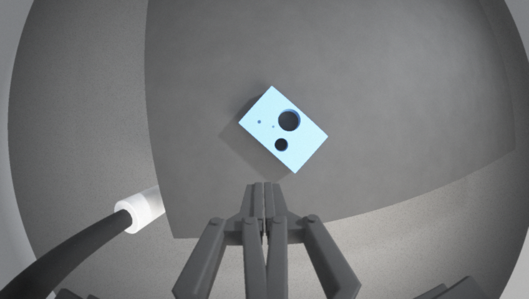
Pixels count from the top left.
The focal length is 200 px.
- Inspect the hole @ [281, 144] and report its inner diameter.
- 25 millimetres.
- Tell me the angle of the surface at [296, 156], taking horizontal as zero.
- 0 degrees.
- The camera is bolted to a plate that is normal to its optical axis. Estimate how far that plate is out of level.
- 4 degrees.
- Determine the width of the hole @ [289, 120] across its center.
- 41 millimetres.
